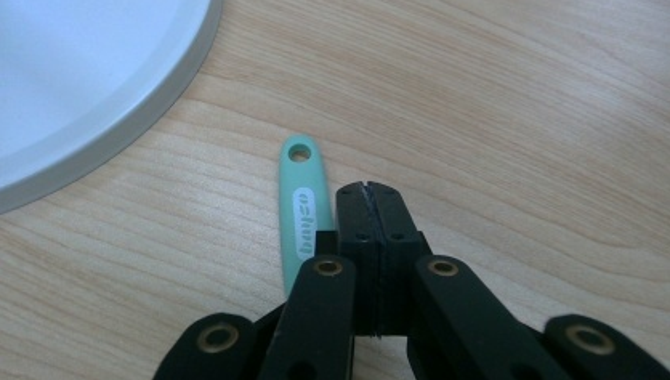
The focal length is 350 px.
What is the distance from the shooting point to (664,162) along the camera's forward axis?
135 mm

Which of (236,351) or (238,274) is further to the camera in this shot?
(238,274)

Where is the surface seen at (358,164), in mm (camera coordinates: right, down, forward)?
(9, -10, 129)

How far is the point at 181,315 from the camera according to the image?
0.107 meters

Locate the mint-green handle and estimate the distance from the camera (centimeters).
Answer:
(303, 207), 11.2 centimeters

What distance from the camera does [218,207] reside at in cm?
12.1

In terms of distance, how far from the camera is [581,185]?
0.129 metres

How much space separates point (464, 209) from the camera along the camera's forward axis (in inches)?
4.87

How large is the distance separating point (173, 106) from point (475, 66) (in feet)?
0.413

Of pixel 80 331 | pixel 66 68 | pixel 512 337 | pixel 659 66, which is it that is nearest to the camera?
pixel 512 337

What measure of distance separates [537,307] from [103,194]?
0.151m

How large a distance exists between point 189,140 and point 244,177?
2.6 centimetres

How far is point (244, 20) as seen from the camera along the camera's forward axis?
0.509ft

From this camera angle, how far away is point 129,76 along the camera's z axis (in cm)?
12.9

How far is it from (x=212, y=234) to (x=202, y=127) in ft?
0.141

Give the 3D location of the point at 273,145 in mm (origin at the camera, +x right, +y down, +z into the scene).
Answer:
(-23, -17, 131)

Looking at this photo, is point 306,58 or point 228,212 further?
point 306,58

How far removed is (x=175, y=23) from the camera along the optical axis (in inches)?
5.46
